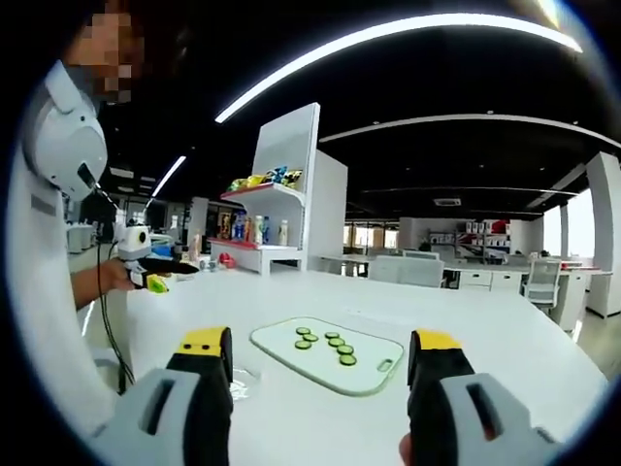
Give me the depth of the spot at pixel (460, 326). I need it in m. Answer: I'd say 0.43 m.
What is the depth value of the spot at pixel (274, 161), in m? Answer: 1.64 m, roughly.
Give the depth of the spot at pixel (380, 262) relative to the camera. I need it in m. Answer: Close to 1.25 m.
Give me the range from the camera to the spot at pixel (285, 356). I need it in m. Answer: About 0.31 m.
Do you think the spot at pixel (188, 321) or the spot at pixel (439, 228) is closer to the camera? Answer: The spot at pixel (188, 321), I think.
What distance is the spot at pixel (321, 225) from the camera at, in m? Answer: Roughly 3.34 m from the viewpoint.
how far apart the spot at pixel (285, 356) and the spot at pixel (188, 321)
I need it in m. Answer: 0.26 m or so.
